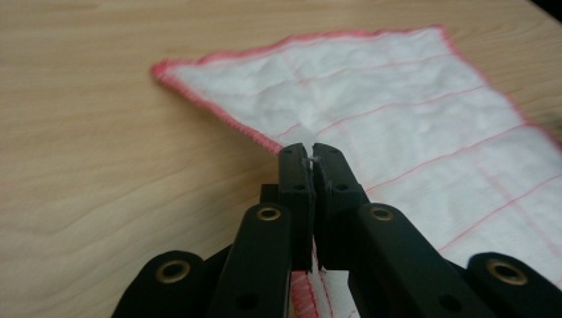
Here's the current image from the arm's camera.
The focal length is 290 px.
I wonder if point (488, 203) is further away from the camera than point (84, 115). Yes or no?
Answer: Yes.
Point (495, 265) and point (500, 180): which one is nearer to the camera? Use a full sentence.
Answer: In the comparison between point (495, 265) and point (500, 180), the closer to the camera is point (495, 265).
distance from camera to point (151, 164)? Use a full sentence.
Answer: Relative to the camera, point (151, 164) sits at a depth of 0.143 m.
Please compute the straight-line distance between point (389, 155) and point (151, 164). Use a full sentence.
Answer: distance from point (389, 155) to point (151, 164) is roughly 0.140 m
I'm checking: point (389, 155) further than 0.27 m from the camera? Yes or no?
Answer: No.
